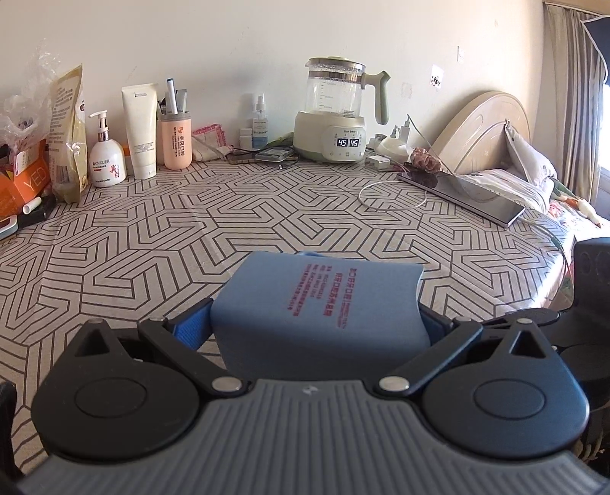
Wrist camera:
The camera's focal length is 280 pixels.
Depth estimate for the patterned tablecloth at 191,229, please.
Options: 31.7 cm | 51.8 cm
31.7 cm
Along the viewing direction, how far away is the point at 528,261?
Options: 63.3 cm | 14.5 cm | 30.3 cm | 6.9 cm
30.3 cm
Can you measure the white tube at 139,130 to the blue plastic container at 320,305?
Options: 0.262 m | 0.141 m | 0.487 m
0.487 m
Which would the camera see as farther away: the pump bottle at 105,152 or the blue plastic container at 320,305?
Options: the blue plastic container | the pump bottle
the pump bottle
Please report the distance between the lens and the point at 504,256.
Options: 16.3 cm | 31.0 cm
31.0 cm
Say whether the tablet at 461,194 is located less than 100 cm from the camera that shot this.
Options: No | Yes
Yes
